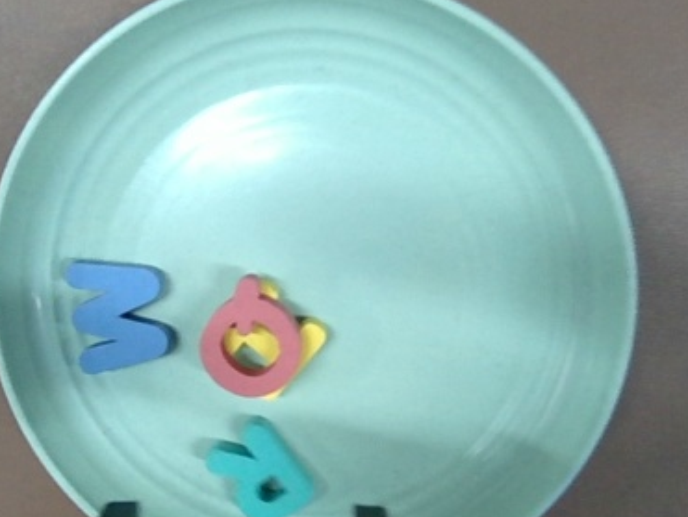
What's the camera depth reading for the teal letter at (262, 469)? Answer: 0.241m.
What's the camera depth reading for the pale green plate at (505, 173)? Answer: 0.228m.
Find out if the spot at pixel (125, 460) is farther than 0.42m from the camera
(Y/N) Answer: N.
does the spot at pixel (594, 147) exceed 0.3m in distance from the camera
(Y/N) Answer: N.
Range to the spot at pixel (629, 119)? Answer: 0.235m.
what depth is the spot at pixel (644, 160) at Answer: 0.236m.
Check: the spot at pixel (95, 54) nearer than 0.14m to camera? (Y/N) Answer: N.
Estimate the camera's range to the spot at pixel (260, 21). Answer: 0.217m.
